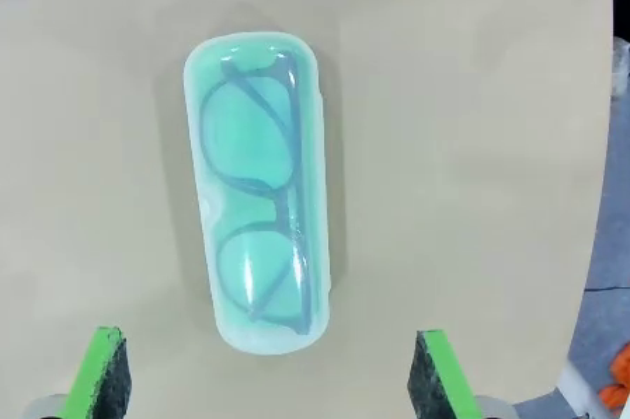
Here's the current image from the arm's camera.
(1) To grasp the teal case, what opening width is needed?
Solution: about 61 mm
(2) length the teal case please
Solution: about 164 mm
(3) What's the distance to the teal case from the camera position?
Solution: about 226 mm
